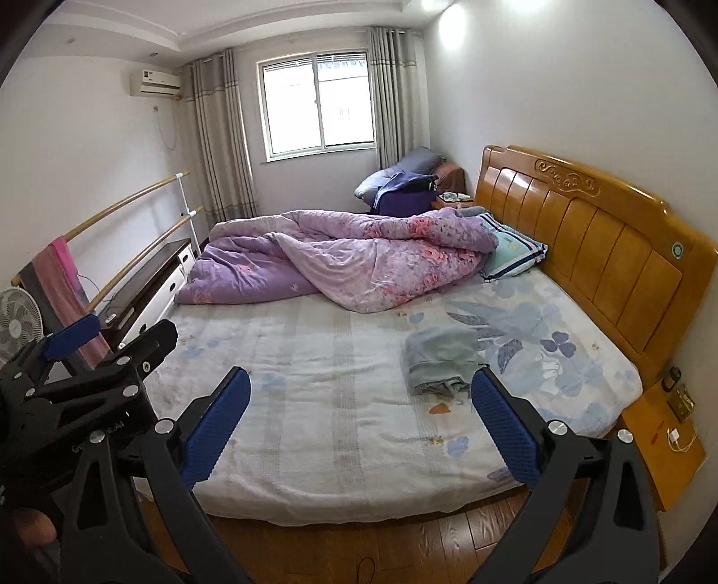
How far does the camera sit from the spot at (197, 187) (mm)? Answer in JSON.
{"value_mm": 2697}
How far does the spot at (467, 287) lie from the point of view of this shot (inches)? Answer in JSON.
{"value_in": 39.6}
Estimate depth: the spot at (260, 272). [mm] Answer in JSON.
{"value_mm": 1103}
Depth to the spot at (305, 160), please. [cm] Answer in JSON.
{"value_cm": 280.9}
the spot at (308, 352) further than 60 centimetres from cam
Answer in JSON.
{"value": true}
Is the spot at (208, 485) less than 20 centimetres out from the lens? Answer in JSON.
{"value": false}
